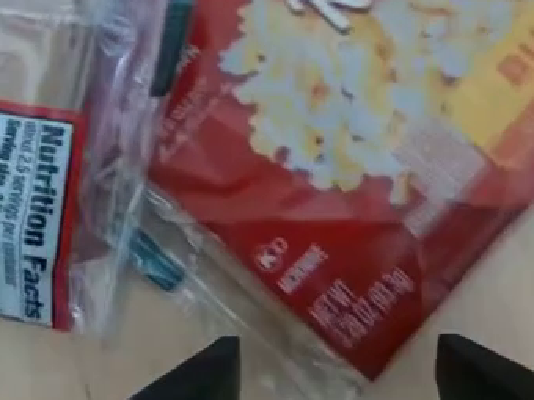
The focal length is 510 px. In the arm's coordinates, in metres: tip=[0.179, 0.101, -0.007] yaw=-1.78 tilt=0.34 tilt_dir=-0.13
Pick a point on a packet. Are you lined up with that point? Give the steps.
Packet: pixel (388, 105)
Where the gripper would land: (337, 353)
Offset right in the image: about 0.009 m
Offset up in the image: about 0.050 m
Image right, in the arm's axes = (cos(yaw), sin(yaw)) = (cos(-1.78), sin(-1.78)) = (-0.208, -0.978)
Image up, in the arm's axes = (-sin(yaw), cos(yaw)) = (0.978, -0.208)
Move = offset right * image right + offset up * image up = 0.009 * (-0.208, -0.978) + 0.050 * (0.978, -0.208) = (0.047, -0.019) m
New position = tip + move = (0.179, 0.101) + (0.047, -0.019) = (0.226, 0.082) m
Distance to move = sqrt(0.047^2 + (-0.019)^2) = 0.051 m
Lined up (within 0.02 m)? 0.051 >= 0.02, so no
